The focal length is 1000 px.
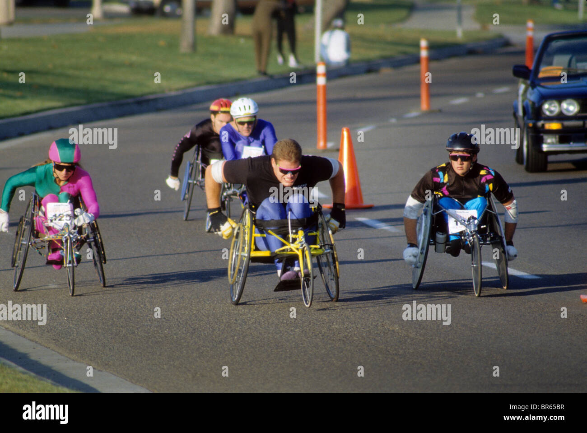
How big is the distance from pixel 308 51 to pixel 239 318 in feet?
84.7

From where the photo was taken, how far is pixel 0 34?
31031 millimetres

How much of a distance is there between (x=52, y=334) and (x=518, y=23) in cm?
4827

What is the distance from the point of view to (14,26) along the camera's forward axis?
37469mm

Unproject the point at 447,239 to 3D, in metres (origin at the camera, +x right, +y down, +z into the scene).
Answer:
(1.29, 0.20, 8.34)

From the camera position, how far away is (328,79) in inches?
1120

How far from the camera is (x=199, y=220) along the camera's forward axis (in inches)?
466

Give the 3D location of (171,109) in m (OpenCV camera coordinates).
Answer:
(-2.73, -2.39, 22.34)

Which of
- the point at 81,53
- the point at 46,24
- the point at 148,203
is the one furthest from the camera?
the point at 46,24

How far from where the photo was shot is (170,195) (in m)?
13.4

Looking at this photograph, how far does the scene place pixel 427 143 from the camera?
17078 mm

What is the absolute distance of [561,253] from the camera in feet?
32.0

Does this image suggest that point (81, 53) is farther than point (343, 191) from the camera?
Yes

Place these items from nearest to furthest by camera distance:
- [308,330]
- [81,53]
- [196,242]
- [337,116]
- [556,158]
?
1. [308,330]
2. [196,242]
3. [556,158]
4. [337,116]
5. [81,53]

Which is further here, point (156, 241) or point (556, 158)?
point (556, 158)

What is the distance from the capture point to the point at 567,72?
46.6ft

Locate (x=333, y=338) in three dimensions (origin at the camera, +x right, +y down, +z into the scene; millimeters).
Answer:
(286, 867, 7074)

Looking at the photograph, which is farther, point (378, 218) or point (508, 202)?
point (378, 218)

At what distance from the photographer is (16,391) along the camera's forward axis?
5.58 m

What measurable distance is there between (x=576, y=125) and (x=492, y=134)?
14.3ft

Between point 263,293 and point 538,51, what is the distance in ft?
26.0

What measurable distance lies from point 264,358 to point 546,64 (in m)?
9.22

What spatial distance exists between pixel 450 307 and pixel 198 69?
20.1 meters
